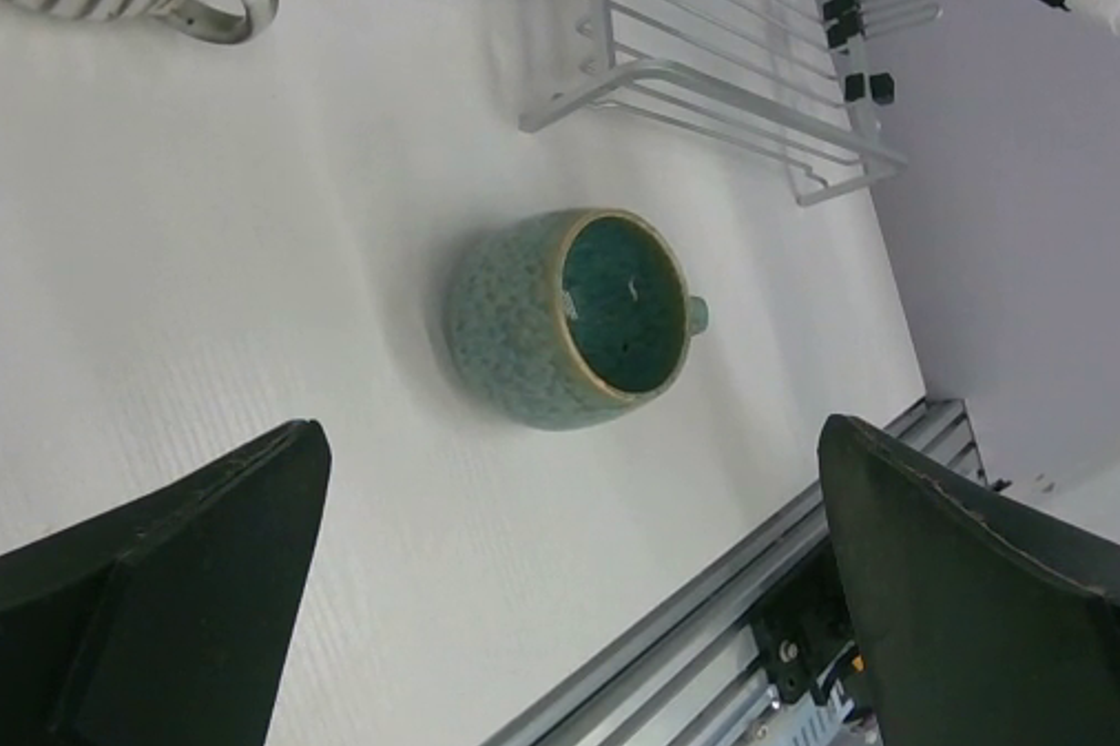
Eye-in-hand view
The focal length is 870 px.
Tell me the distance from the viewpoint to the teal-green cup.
approx. 44.3 cm
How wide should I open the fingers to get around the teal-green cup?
approx. 12.1 cm
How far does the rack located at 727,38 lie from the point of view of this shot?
approx. 65.7 cm
